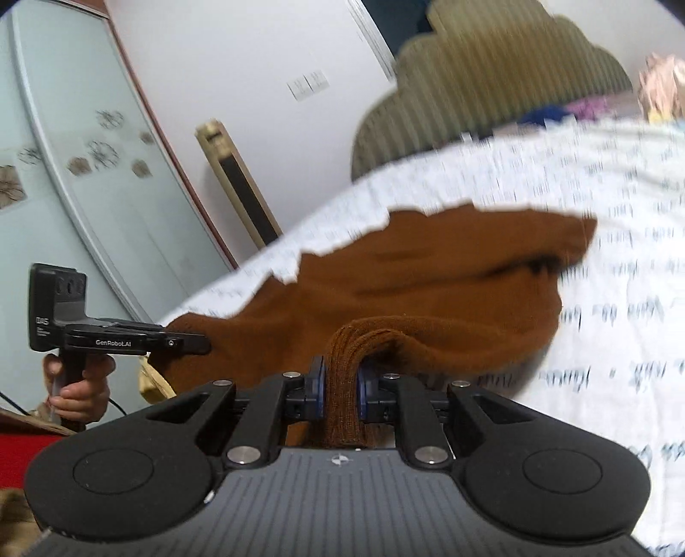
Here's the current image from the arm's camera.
Q1. Report the depth value at the spot at (375, 39). In centimeters, please. Tell me briefly.
A1. The camera is 120 centimeters from the spot at (375, 39).

Q2. From where this photo was taken, how far away is the spot at (558, 282)? In centimeters, please. Tell me briefly.
A2. Estimated at 27 centimeters.

Q3. Which is further off, the spot at (424, 173) or the spot at (360, 152)? Tell me briefly.
A3. I'd go with the spot at (360, 152).

Q4. Can you tell if the spot at (281, 157) is more than 300 centimeters away from the camera?
A4. no

